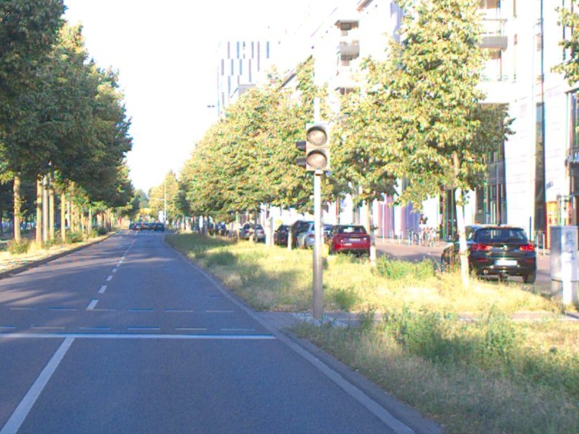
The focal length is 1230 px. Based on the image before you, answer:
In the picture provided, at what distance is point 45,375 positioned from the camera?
12.3 metres

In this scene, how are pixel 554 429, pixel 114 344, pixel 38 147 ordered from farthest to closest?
pixel 38 147 → pixel 114 344 → pixel 554 429

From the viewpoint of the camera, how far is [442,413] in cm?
970

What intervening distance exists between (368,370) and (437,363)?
2.29ft

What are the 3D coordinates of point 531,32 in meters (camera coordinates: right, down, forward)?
(12.10, -8.86, 63.56)

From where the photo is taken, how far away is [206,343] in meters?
16.1

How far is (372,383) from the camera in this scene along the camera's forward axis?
463 inches

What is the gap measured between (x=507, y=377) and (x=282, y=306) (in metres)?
11.2

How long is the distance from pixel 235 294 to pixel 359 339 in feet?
40.7

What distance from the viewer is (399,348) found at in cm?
1459

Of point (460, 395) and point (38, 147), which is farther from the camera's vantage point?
point (38, 147)

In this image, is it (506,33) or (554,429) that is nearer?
(554,429)

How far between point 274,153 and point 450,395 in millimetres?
44208

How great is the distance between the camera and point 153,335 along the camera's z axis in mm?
17107

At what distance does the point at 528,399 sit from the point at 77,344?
7.34 m

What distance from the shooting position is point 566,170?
59.1 m

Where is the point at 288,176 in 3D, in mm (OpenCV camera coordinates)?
(-49, -1399, 45822)

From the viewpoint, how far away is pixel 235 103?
74.6 meters

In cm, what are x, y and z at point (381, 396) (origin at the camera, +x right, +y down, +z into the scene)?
(78, 149, 1080)

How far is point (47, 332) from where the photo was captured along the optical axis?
17481 mm

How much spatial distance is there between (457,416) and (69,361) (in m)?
5.50

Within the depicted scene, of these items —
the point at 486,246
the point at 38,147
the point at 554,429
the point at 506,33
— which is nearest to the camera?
the point at 554,429
